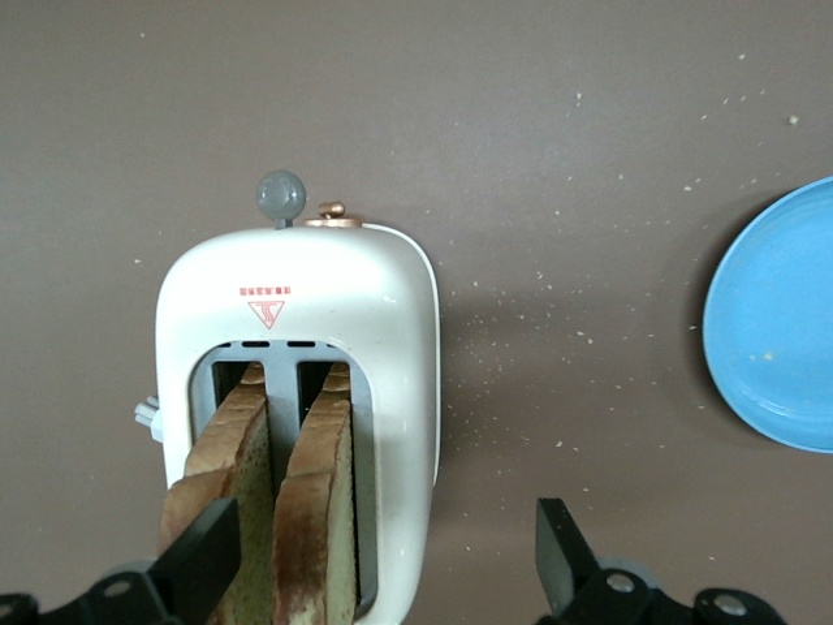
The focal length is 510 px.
Q: Distance between end-effector fingertips and the brown-crusted bread slice located at <314, 556> in cm?
A: 3.2
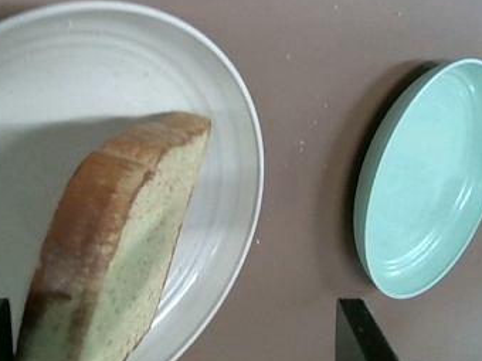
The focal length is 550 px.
Q: Distance between end-effector fingertips and the plate located at <434, 153> in cm?
A: 36.7
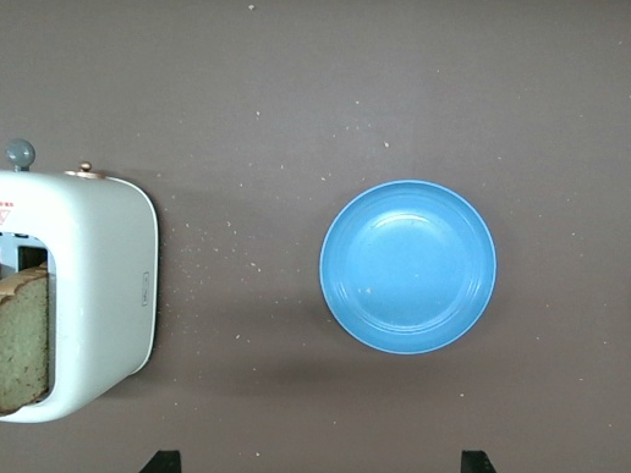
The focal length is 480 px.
Q: Distance between end-effector fingertips and the white toaster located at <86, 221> in cm?
A: 34.6
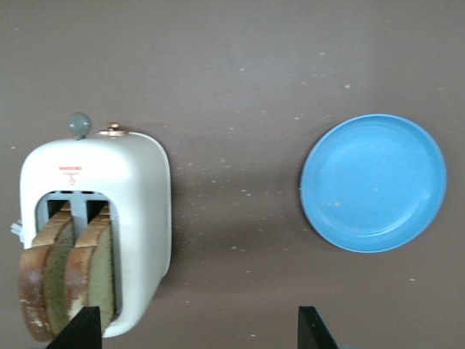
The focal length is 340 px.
Q: Distance between end-effector fingertips and the brown-crusted bread slice located at <42, 261> in cm?
A: 19.0
